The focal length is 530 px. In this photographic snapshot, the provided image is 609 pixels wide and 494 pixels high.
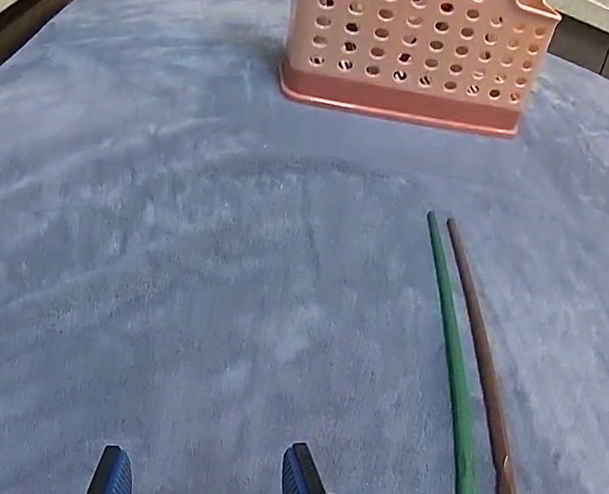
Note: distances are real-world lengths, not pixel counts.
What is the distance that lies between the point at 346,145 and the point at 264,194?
0.08 meters

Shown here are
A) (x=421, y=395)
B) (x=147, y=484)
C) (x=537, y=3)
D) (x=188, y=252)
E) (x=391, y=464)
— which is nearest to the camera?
(x=147, y=484)

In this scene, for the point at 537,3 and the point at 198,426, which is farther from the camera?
the point at 537,3

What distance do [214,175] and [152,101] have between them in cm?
9.0

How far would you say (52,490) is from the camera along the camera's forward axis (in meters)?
0.15

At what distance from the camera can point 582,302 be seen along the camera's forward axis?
0.882 feet

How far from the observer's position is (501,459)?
191 millimetres

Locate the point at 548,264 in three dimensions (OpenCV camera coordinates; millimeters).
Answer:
(142, 6, 284)

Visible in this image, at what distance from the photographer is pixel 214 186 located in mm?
273

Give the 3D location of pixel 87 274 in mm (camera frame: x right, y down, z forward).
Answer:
(-94, 11, 217)

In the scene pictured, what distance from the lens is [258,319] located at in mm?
217

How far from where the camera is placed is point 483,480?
0.603 ft

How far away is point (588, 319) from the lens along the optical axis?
26.0cm

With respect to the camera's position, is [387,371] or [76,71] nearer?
[387,371]

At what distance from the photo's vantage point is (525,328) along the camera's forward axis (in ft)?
0.81

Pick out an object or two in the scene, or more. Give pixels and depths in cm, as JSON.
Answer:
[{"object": "pink perforated holder", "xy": [409, 11], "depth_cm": 30.8}]

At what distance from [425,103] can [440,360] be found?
0.668 feet

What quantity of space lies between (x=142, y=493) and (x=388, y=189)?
0.685ft
